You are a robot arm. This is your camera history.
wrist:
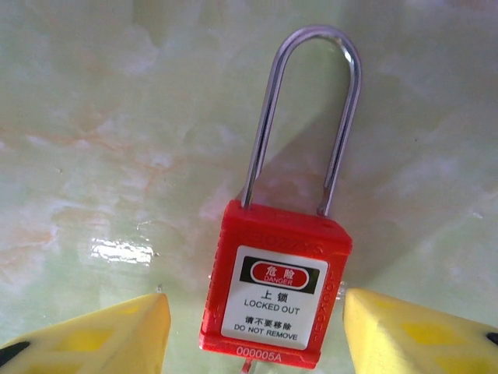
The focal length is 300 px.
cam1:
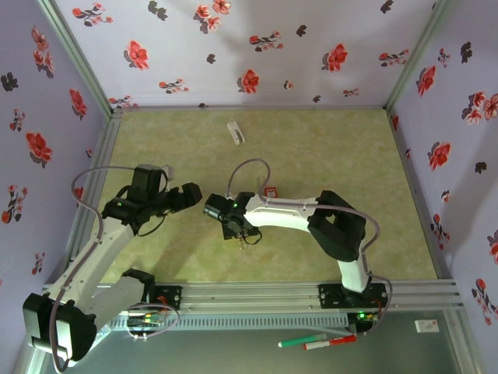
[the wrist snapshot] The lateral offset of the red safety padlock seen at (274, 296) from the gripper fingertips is 5mm right.
